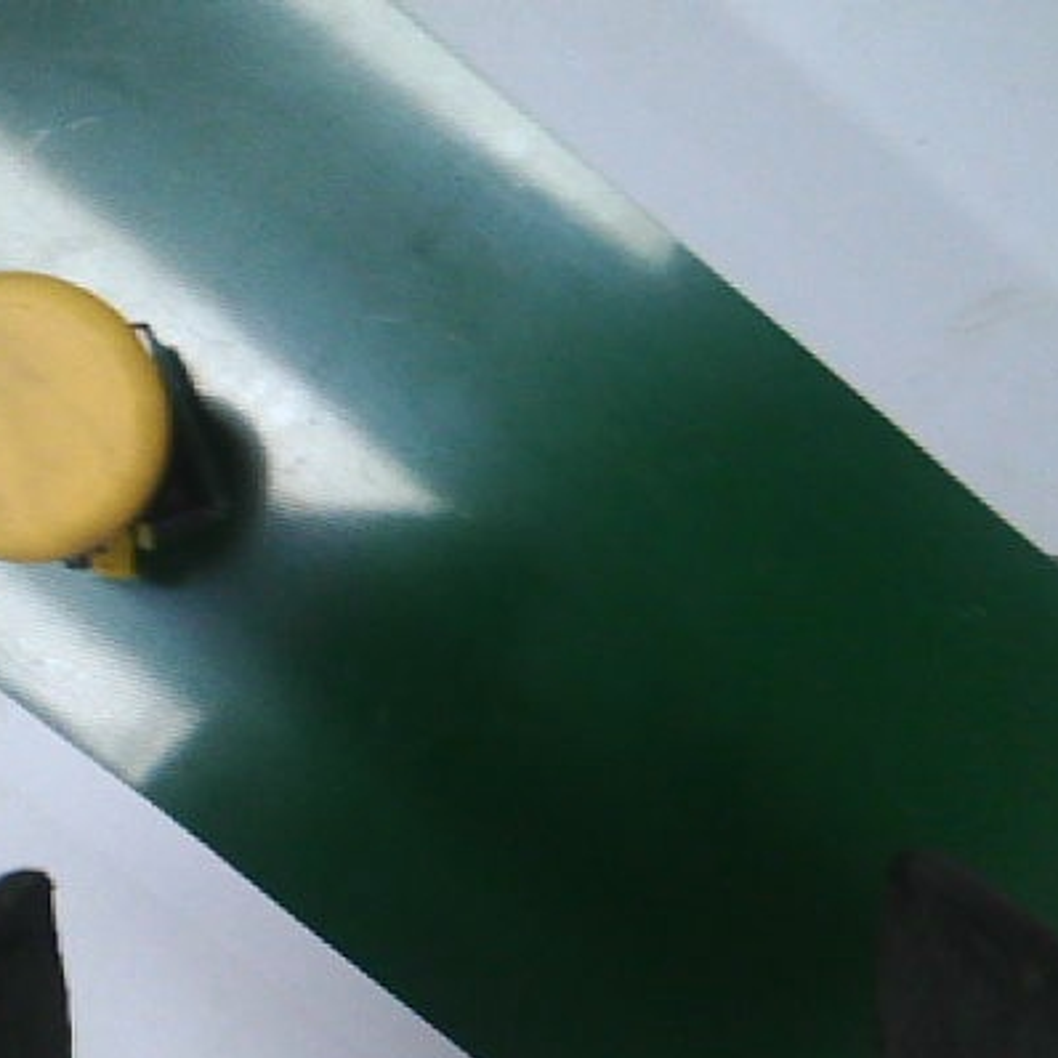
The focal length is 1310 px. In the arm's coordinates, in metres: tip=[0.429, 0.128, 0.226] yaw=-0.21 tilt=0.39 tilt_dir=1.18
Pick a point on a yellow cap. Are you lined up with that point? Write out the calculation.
Yellow cap: at (17, 392)
Spot straight below the gripper: (444, 792)
Gap right in the image ≈ -0.057 m
Gap up in the image ≈ 0.062 m
Image right, in the arm's axes = (cos(yaw), sin(yaw)) = (cos(-0.21), sin(-0.21)) = (0.978, -0.208)
Image up, in the arm's axes = (-sin(yaw), cos(yaw)) = (0.208, 0.978)
Move = gap right × image right + gap up × image up = -0.057 × (0.978, -0.208) + 0.062 × (0.208, 0.978) = (-0.043, 0.072) m
New position = tip + move = (0.429, 0.128) + (-0.043, 0.072) = (0.386, 0.200) m
Distance to move = √((-0.043)² + 0.072²) = 0.084 m
Lined up (within 0.02 m)? 0.084 ≥ 0.02, so no
